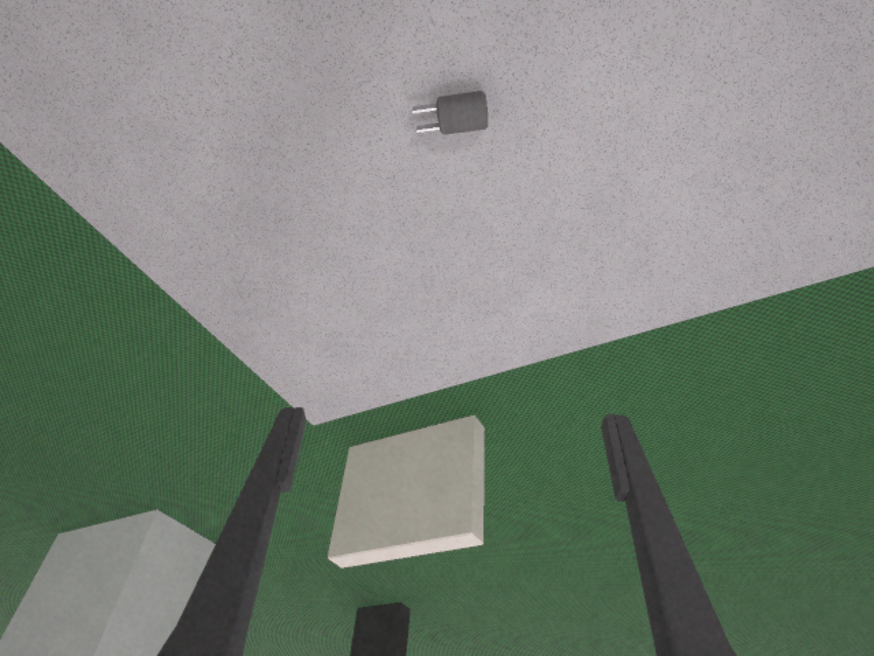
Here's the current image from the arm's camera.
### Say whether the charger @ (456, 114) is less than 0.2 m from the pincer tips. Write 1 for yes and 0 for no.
0

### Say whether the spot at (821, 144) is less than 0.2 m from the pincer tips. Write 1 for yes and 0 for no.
0

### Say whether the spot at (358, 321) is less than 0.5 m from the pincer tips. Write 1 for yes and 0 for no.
1

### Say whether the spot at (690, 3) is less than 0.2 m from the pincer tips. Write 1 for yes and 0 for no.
0

